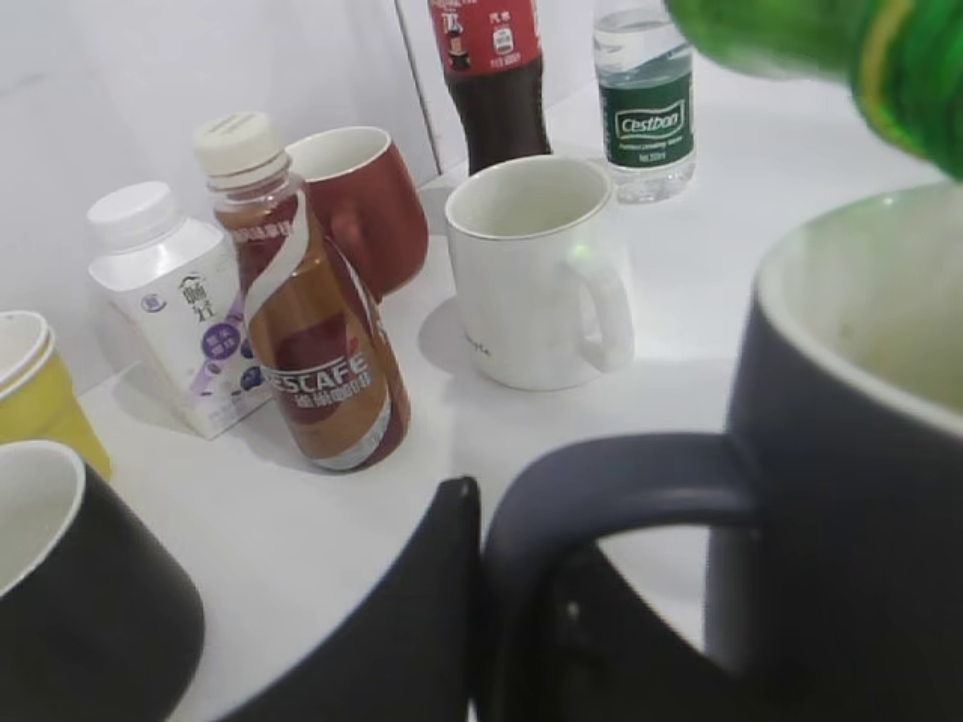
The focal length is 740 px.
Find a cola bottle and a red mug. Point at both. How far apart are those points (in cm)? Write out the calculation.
Cola bottle: at (491, 77), depth ~ 42.4 cm
Red mug: at (361, 202), depth ~ 43.0 cm
Gap in the image plane ~ 10.3 cm
Depth gap = 43.0 - 42.4 = 0.6 cm
Distance = sqrt(gap in the image plane**2 + depth gap**2) = sqrt(10.3**2 + 0.6**2) = 10.3 cm
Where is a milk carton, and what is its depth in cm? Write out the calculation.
Location: (173, 309)
Edge pixels: (114, 192), (261, 406)
Size in pixels = sqrt((261 - 114)**2 + (406 - 192)**2) = 260 px
Actual size ~ 12.7 cm
Distance = focal length * actual size / size in pixels = 740 * 12.7 / 260 = 36.1 cm
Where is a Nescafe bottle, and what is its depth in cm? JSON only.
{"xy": [309, 324], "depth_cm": 30.2}
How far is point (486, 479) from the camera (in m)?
0.326
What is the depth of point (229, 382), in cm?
38.1
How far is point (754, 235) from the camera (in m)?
0.436
